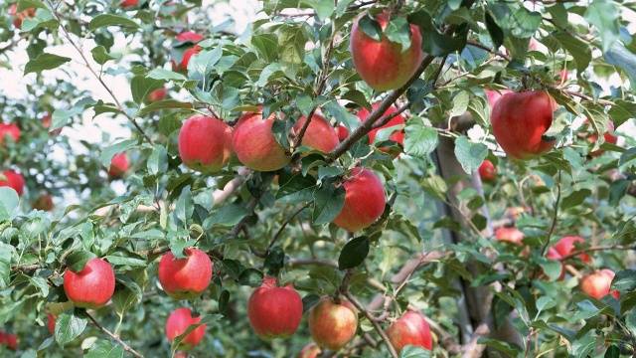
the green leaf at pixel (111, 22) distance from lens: 5.8 ft
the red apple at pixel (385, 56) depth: 4.4 ft
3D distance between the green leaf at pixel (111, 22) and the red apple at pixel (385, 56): 1.9 ft
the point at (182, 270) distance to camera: 5.3 ft
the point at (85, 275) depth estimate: 5.1 ft
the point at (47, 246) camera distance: 5.2 ft
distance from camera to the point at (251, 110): 5.1 ft
